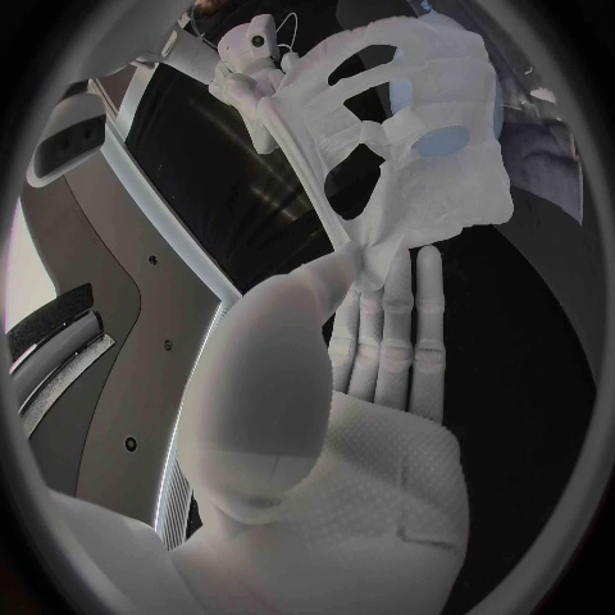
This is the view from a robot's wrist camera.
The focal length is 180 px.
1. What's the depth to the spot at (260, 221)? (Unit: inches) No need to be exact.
49
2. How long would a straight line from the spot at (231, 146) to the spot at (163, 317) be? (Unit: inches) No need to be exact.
42
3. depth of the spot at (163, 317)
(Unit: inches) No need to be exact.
40
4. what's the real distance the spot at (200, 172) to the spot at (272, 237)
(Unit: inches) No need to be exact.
29
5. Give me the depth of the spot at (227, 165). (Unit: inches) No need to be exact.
40
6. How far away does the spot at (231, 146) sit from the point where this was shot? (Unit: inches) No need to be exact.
37
